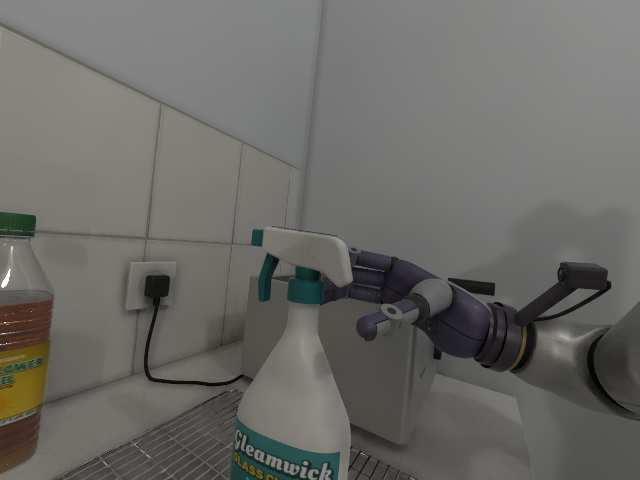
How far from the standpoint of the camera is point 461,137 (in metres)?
0.710

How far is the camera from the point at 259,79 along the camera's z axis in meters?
0.734

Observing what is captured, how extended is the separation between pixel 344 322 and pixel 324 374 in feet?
0.667

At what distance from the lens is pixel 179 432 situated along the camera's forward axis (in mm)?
386

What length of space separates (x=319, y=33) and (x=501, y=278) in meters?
0.941

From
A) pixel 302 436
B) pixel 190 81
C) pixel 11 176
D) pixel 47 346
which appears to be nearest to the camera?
pixel 302 436

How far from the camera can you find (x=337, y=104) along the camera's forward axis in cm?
89.9

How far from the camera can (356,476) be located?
342 mm

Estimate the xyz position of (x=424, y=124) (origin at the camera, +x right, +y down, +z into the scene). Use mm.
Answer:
(282, -311, 758)

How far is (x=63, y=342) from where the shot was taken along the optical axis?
426 millimetres

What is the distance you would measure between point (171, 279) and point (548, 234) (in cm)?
79.3

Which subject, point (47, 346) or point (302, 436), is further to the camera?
point (47, 346)

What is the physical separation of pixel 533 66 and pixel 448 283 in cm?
66.9

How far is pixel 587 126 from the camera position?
0.590 m

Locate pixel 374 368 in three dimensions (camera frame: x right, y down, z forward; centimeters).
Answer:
(7.9, 18.6, 40.7)

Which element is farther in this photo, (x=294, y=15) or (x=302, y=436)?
(x=294, y=15)

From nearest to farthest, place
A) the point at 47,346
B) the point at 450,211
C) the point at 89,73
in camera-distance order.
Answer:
the point at 47,346 < the point at 89,73 < the point at 450,211

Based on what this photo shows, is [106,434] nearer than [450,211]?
Yes

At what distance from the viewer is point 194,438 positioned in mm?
377

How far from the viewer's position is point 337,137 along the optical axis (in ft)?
2.924

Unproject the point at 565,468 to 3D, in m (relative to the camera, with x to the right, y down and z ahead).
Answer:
(0.502, 0.467, 0.575)

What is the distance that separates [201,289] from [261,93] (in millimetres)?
523

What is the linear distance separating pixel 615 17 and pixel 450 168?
16.24 inches
